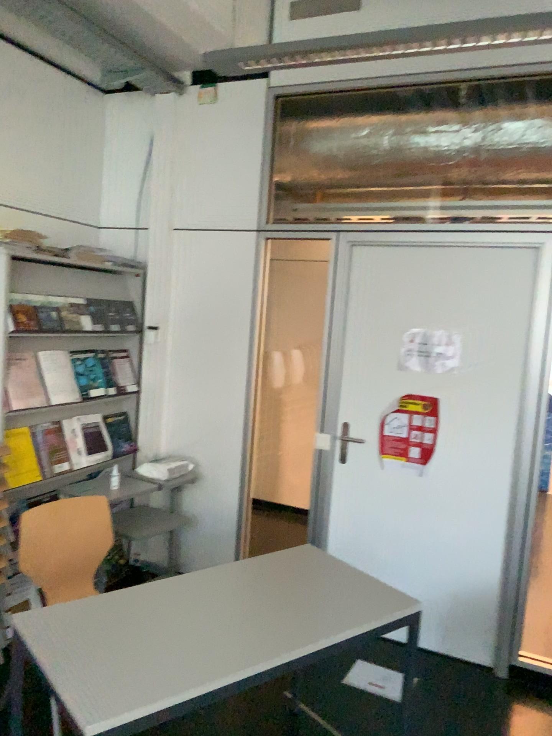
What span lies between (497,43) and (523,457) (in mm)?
1822

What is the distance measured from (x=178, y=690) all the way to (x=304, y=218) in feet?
9.52

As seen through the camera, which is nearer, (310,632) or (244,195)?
(310,632)

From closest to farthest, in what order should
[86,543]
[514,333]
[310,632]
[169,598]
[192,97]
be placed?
[310,632], [169,598], [86,543], [514,333], [192,97]

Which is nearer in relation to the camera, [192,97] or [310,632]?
[310,632]

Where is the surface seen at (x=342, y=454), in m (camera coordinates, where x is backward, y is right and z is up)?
(-3.32, 0.36, -0.51)

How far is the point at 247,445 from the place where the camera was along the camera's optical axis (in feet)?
11.7

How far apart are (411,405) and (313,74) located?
69.5 inches

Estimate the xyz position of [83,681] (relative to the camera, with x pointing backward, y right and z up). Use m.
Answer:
(-1.56, -0.49, -0.82)

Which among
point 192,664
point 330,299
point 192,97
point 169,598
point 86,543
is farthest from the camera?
point 192,97

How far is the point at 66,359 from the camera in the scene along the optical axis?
3.16 meters

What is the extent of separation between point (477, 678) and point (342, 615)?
140 centimetres

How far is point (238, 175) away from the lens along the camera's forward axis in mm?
3465

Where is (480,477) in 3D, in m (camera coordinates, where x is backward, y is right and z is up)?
(-3.04, 1.02, -0.58)

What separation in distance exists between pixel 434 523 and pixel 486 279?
1261 mm

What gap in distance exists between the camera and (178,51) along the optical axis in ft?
9.80

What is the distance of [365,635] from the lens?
6.45 ft

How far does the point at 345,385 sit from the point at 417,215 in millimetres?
1186

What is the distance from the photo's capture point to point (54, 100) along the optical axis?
344 centimetres

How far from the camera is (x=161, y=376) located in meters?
3.70

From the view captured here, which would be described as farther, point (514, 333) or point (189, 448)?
point (189, 448)

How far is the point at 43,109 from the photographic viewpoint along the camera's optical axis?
11.0ft

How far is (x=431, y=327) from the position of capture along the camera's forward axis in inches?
122
